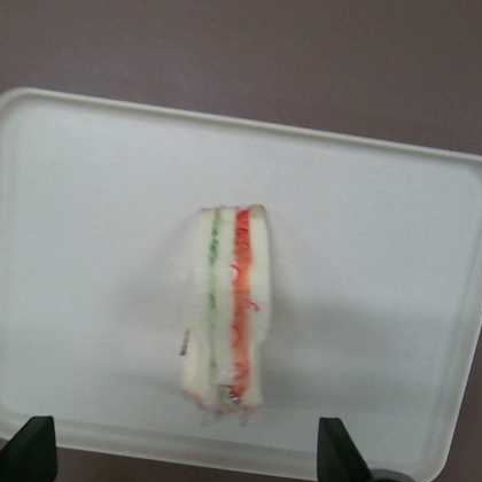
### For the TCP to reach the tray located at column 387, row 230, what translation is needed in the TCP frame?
right 5.3 inches / up 2.4 inches / forward 7.0 inches

